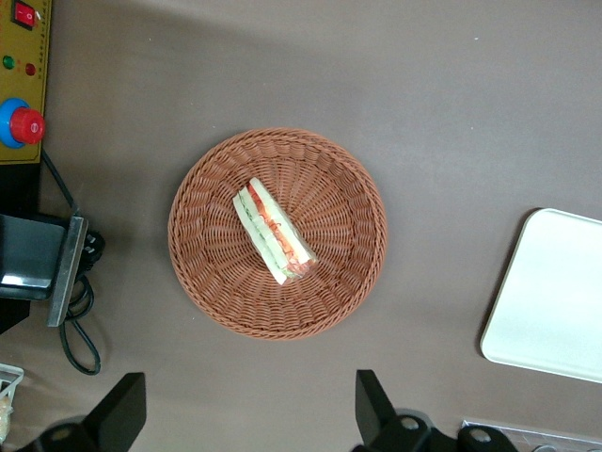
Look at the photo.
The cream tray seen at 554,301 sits sixty centimetres from the camera.
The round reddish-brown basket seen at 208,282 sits fifty-two centimetres from the camera.
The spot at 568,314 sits sixty centimetres from the camera.
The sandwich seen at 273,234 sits forty-five centimetres from the camera.
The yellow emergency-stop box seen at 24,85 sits forty-three centimetres from the camera.
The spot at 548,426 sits sixty-five centimetres from the camera.
